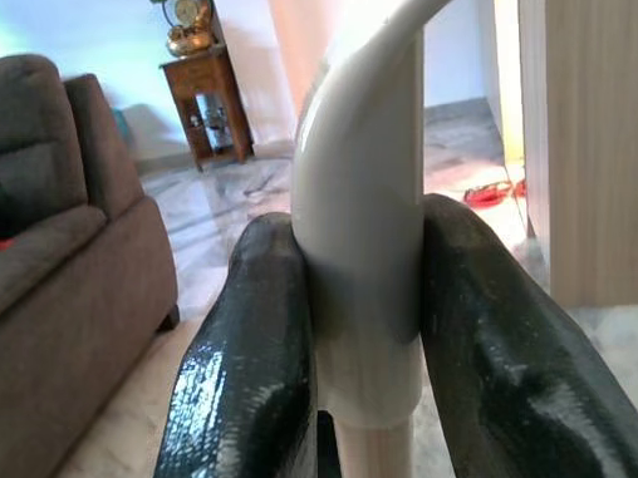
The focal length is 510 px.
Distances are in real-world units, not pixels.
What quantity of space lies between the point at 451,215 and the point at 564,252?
50.28 inches

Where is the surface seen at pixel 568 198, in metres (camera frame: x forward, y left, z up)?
(1.161, -0.563, 0.092)

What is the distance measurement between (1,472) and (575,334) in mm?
1159

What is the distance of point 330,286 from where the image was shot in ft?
0.269

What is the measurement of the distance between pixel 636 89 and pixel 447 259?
1.163m

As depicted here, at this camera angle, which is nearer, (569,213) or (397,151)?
(397,151)

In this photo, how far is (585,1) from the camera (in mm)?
970

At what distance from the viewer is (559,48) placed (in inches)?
39.99

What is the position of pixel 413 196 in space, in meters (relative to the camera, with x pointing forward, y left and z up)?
(0.079, -0.015, 0.007)

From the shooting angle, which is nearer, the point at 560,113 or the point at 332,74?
the point at 332,74

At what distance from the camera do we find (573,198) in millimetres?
1158

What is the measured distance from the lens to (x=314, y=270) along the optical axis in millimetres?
81

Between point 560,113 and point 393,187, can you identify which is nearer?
point 393,187

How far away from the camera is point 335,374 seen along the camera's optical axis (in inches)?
3.75

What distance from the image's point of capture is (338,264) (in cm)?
7.9

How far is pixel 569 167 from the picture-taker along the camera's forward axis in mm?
1124

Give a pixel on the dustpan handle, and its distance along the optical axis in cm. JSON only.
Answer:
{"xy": [363, 207], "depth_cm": 7.5}

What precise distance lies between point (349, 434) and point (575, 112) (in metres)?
1.133
